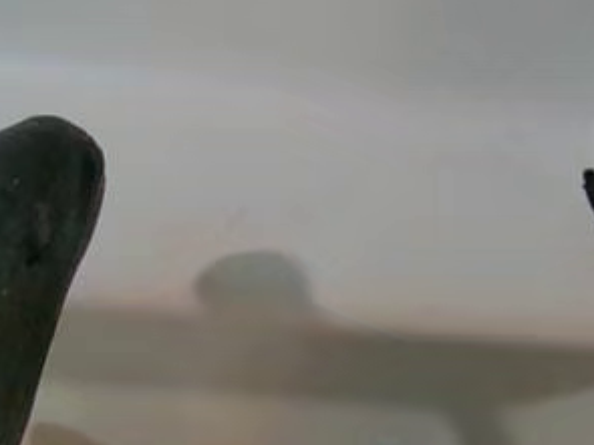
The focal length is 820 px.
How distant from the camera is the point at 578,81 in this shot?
0.188m

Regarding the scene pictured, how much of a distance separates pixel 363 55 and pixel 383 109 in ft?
0.045

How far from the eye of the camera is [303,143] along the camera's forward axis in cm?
17.5

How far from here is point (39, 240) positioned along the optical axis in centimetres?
8.0

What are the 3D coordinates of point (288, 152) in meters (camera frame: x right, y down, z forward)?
(-0.002, -0.015, 0.172)

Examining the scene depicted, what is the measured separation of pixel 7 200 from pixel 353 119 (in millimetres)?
116

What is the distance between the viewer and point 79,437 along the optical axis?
27.0cm

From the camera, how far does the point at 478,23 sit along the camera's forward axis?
0.183 m

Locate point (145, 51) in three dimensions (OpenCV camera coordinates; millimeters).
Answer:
(-35, -40, 183)

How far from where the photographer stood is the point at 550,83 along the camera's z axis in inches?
7.42

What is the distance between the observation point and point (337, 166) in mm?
172

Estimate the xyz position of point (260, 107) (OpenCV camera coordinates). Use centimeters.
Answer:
(-0.8, -2.6, 18.1)

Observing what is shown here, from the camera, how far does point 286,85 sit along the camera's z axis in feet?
0.606

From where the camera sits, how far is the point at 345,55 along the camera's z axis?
186mm
